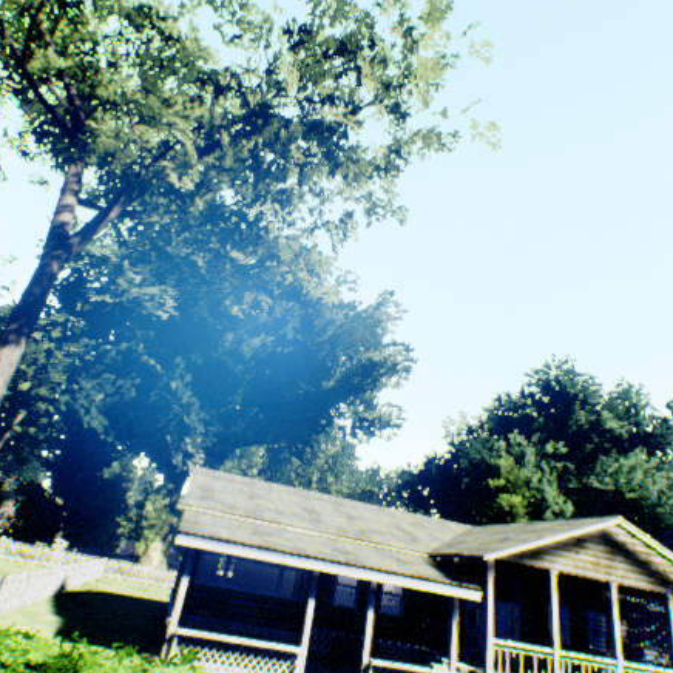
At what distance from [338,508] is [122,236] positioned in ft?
112

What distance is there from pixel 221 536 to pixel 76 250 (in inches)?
374

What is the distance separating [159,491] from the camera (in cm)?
4461

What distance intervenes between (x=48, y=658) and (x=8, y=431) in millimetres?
39920

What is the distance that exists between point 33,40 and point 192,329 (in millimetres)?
32607

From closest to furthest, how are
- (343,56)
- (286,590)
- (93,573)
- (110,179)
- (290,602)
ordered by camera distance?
(343,56) < (110,179) < (290,602) < (286,590) < (93,573)

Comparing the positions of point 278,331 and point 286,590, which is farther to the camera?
point 278,331

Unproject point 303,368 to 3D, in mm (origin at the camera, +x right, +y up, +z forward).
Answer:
(-3977, -3663, 59006)

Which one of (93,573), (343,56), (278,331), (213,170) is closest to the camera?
(213,170)

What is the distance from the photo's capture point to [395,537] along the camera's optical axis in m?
21.8

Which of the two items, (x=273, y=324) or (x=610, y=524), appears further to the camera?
(x=273, y=324)

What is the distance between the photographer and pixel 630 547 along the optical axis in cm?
1943

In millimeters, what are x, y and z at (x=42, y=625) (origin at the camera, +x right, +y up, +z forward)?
(-9700, -9505, 16575)

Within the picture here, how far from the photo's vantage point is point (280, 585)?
18965mm

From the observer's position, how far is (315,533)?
785 inches

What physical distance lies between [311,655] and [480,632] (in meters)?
6.85

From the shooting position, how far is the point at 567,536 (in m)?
18.3

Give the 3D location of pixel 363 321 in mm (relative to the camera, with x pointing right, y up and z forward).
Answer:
(2765, 1601, 50924)

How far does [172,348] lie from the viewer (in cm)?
4558

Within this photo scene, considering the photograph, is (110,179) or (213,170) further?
(110,179)

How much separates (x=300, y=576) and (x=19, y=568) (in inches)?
955

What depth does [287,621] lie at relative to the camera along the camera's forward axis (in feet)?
61.1

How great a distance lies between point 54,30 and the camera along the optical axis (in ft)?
43.4
